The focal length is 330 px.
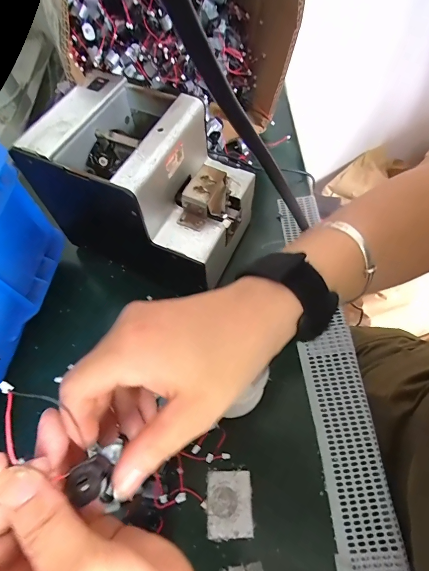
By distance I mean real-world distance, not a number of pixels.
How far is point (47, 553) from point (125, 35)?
2.004 feet

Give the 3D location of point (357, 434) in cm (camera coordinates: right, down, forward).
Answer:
(12.7, 13.2, 29.4)

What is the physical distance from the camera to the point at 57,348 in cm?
34.5

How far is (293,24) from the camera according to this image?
1.270ft

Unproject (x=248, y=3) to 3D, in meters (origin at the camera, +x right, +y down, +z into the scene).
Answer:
(0.047, -0.393, 0.464)

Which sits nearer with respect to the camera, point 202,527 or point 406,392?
point 202,527

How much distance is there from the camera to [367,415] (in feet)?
0.986

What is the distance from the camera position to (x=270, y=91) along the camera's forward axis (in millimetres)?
471

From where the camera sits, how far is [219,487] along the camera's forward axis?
278 millimetres

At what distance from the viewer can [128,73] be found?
490 millimetres

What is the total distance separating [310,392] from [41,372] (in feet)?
0.858

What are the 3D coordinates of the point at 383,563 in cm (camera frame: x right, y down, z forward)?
(12.7, 20.9, 25.0)

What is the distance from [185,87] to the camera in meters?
0.490

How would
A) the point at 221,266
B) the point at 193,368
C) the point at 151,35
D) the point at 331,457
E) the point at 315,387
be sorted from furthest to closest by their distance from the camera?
1. the point at 151,35
2. the point at 221,266
3. the point at 315,387
4. the point at 331,457
5. the point at 193,368

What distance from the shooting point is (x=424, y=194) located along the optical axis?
23.1cm

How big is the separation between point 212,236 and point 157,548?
0.230 meters

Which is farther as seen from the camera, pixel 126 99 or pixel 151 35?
pixel 151 35

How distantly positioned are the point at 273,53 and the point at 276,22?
0.032 meters

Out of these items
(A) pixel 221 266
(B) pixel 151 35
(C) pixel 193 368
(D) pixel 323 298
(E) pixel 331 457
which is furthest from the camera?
(B) pixel 151 35

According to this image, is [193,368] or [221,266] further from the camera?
[221,266]

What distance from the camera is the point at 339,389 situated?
314 millimetres

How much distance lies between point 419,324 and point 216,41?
0.915 metres

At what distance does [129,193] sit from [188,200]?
2.62 inches
